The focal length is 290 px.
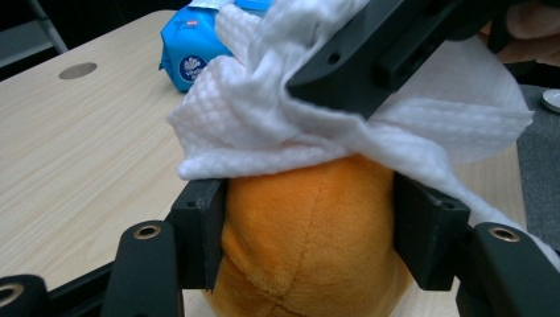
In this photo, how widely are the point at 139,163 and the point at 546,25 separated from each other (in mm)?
264

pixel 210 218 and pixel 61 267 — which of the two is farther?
pixel 61 267

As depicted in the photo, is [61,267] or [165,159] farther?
[165,159]

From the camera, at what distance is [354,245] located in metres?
0.07

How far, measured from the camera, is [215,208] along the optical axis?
0.254ft

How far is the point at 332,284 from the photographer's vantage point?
0.234ft

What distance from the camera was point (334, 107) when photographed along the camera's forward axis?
70mm

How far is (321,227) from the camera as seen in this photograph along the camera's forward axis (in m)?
0.07

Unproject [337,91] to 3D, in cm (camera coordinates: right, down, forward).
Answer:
(1.3, -1.5, 6.6)

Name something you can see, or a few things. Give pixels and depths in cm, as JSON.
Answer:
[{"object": "soft orange plush toy", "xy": [309, 238], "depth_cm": 7.2}]

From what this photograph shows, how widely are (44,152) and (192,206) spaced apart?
28.6 cm

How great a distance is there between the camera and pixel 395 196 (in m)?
0.09

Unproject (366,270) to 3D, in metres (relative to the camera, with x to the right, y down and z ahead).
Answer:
(0.023, 0.029, 0.075)

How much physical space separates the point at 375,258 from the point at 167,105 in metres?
0.29

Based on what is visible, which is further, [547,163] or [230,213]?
[547,163]

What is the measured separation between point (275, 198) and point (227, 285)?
0.097 ft

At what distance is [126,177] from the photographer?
0.24 meters

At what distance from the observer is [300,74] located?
0.219 ft
